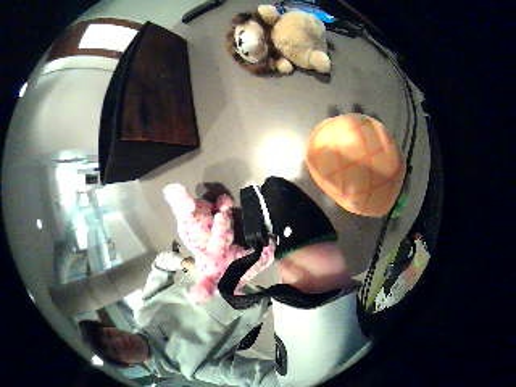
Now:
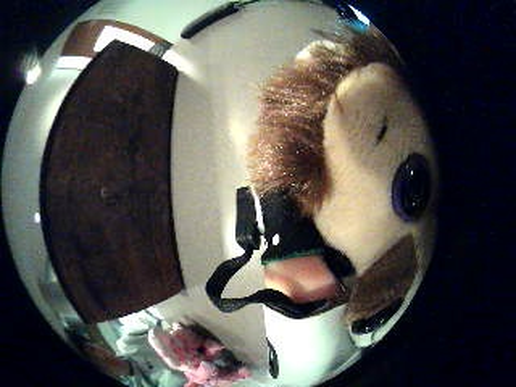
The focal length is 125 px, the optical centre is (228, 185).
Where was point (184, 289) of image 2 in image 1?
[199, 146]
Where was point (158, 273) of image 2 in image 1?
[184, 121]
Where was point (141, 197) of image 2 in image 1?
[178, 82]
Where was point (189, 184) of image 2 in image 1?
[205, 75]
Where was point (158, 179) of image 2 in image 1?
[185, 80]
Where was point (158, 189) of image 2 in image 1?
[186, 83]
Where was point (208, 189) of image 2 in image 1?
[216, 71]
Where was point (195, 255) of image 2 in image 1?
[209, 105]
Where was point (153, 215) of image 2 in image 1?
[184, 92]
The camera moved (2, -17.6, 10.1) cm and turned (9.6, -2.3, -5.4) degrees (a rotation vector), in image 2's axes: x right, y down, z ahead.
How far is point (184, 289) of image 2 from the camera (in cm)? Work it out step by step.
In image 1: (199, 146)
Lens distortion: too large to triangulate
Depth ≈ 12.7 cm
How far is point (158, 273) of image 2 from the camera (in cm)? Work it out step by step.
In image 1: (184, 121)
Lens distortion: too large to triangulate
Depth ≈ 10.7 cm
